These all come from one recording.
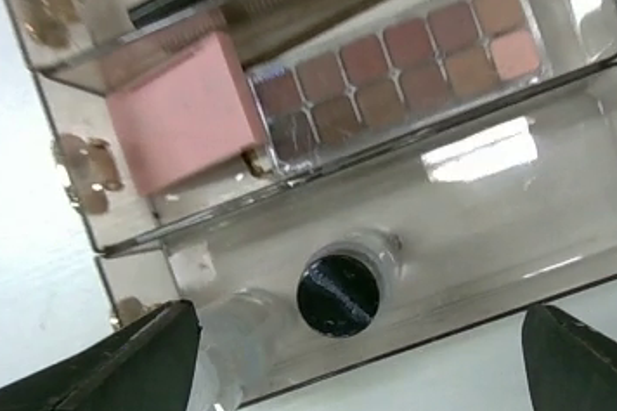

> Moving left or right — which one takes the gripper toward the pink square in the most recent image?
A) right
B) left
B)
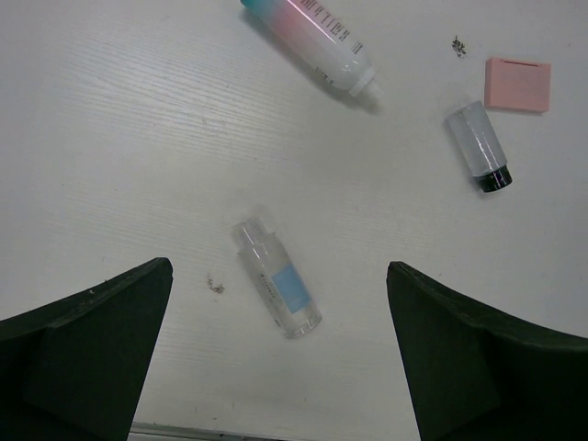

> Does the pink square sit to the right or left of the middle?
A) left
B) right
B)
